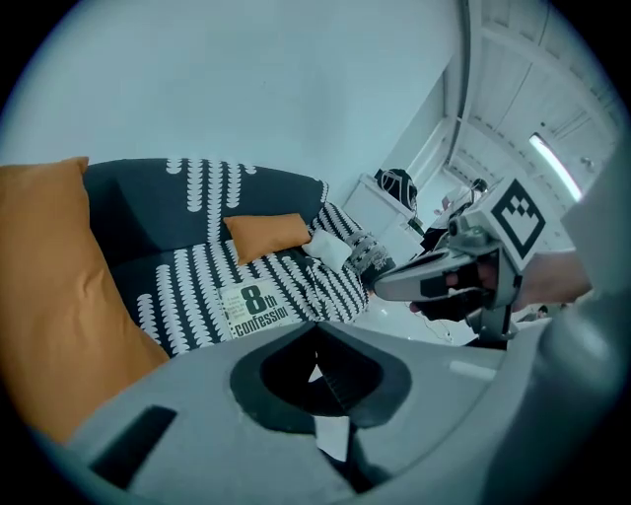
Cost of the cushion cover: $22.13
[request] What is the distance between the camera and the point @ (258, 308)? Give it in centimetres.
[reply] about 39.5 centimetres
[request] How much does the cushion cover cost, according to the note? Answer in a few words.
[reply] $22.13
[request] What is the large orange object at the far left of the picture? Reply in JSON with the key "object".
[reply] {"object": "pillow"}
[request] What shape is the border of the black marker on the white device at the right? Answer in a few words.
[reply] A square, turned like a diamond
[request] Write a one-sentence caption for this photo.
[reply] A fisheye view from a gripper shows a dark sofa with a white pattern, orange pillows and a second gripper held in a hand.
